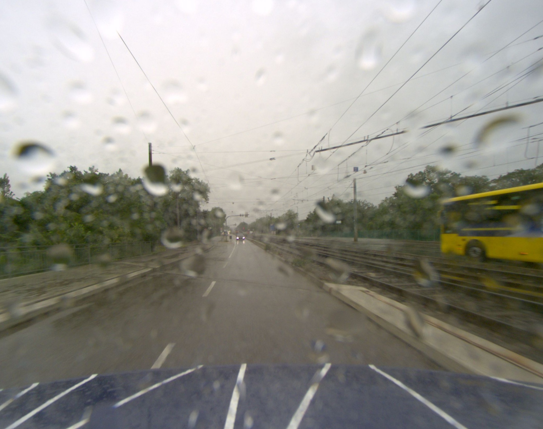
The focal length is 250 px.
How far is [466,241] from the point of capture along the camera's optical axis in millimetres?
12439

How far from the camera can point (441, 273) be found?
9984mm

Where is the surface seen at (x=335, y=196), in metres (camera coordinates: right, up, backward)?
(16.00, 4.33, -68.24)

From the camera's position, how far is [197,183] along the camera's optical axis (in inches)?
2384

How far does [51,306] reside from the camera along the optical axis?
518 centimetres

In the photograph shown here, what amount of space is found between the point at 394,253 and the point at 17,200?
2912cm

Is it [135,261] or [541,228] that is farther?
[135,261]

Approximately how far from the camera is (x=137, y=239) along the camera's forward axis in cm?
2096

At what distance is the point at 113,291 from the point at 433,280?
10.1m

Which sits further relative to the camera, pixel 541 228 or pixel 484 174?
pixel 484 174

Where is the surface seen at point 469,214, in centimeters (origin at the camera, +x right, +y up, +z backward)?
(882, -9, -1247)

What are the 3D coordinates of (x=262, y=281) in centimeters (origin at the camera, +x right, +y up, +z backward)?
(-39, -246, -895)

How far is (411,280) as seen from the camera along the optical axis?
8173 mm

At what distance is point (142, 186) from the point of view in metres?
56.8

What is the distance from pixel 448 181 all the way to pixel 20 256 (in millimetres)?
61238

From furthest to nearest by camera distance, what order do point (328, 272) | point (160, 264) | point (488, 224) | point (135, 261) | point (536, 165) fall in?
point (536, 165), point (135, 261), point (160, 264), point (488, 224), point (328, 272)

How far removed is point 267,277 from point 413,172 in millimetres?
56152

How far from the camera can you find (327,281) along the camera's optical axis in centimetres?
787

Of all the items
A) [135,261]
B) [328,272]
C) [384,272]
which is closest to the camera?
[384,272]

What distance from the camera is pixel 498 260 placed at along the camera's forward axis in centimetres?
1091

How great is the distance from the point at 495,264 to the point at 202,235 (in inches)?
2448

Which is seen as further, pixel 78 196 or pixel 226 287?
pixel 78 196

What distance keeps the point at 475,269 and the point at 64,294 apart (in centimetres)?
1424
